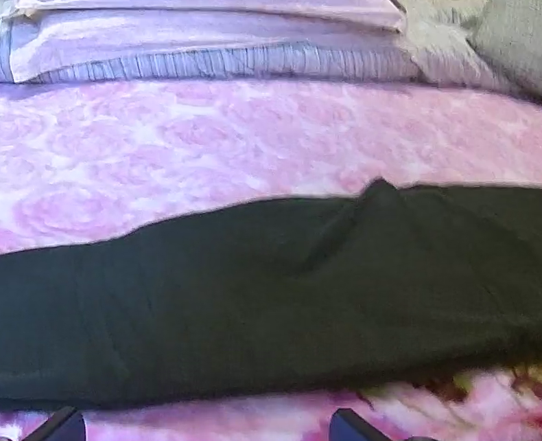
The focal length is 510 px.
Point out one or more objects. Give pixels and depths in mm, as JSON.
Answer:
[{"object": "pink floral blanket", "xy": [154, 166], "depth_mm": 603}]

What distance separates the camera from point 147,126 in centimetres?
72.1

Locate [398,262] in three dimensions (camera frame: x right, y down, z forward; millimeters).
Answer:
(108, 33, 424)

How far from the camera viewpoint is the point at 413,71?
1041mm

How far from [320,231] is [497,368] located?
0.618ft

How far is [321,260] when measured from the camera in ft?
1.36

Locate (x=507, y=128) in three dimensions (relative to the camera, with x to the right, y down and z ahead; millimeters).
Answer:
(469, -193, 932)

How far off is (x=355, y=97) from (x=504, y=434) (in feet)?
2.40

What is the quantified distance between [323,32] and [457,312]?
2.374ft

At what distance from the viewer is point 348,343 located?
33.4cm

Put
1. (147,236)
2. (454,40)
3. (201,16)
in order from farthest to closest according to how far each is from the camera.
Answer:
1. (454,40)
2. (201,16)
3. (147,236)

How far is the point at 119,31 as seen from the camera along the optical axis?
0.84 meters

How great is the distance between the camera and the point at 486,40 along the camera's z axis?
43.30 inches

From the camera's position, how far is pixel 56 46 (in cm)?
81.1

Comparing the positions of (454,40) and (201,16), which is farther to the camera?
(454,40)

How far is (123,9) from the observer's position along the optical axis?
2.771ft

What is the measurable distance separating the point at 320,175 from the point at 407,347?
333 millimetres
